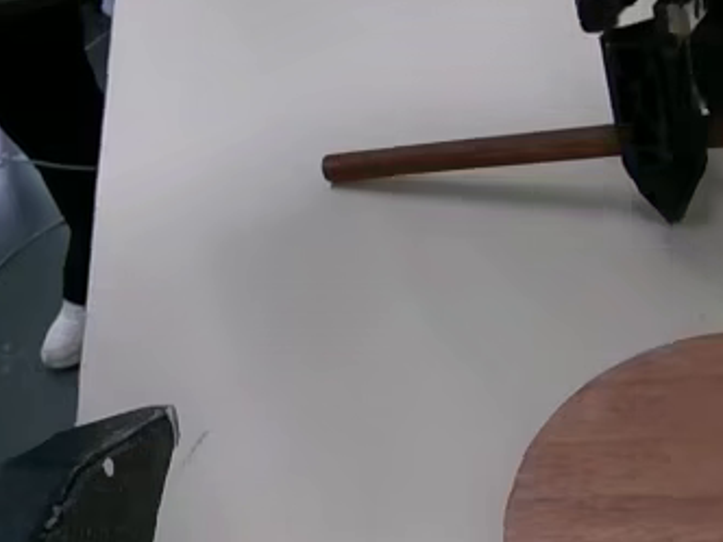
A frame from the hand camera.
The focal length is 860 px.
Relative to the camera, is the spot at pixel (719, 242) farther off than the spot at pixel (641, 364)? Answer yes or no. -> yes
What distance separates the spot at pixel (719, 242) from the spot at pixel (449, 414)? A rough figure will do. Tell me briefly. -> That's roughly 0.11m.
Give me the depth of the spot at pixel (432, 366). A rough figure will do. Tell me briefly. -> Depth: 0.28m.
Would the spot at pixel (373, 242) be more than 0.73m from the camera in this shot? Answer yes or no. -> no
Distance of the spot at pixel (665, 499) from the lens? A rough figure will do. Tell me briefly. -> Maybe 0.22m.
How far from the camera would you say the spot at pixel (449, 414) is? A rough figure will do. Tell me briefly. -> Roughly 0.27m.
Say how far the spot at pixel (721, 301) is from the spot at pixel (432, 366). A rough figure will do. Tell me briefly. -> Estimated: 0.10m.
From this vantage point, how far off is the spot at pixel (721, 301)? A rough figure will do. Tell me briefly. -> That's 0.27m.
